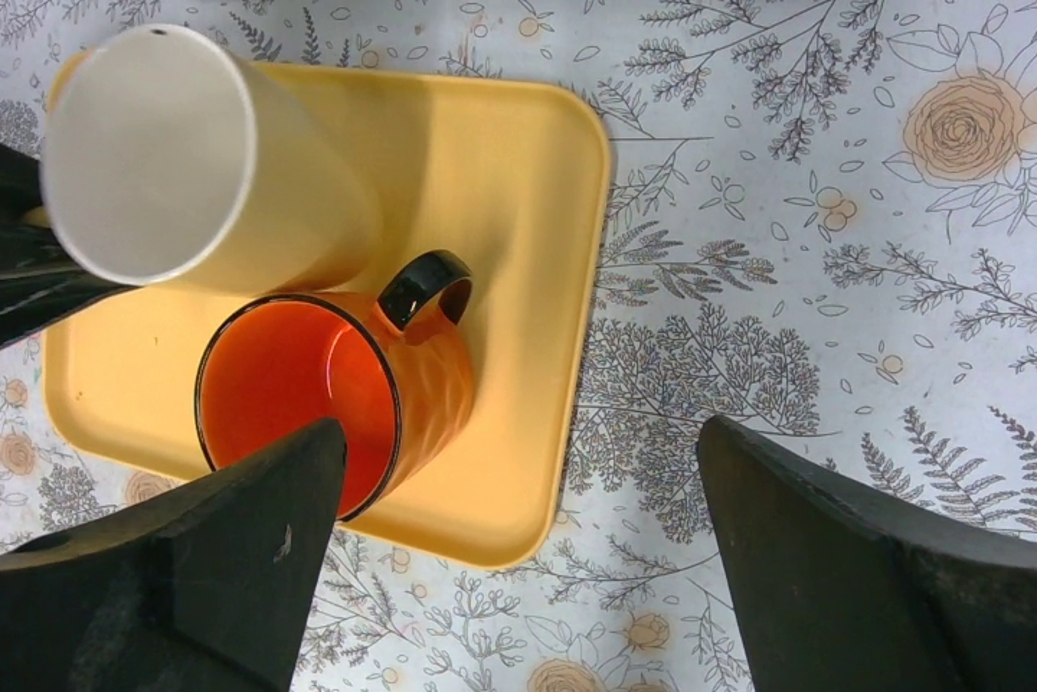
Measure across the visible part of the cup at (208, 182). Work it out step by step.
Real size ≈ 7.2 cm
Opposite edges: (198, 284), (223, 49)
Apparent size = sqrt((223 - 198)^2 + (284 - 49)^2) = 236 px
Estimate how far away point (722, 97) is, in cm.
25.6
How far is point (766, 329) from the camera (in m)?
0.26
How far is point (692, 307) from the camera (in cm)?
26.9
